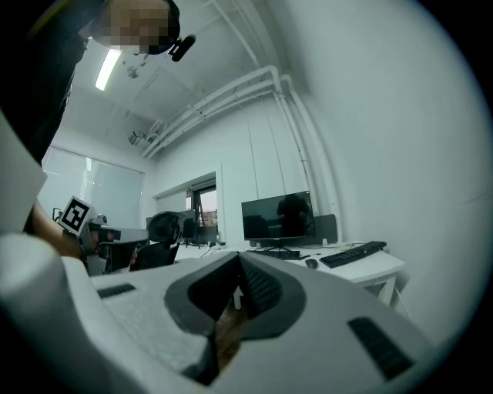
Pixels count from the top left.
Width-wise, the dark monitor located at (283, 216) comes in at 34 cm.
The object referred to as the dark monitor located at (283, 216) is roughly 61 cm long.
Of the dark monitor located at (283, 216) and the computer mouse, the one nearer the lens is the computer mouse.
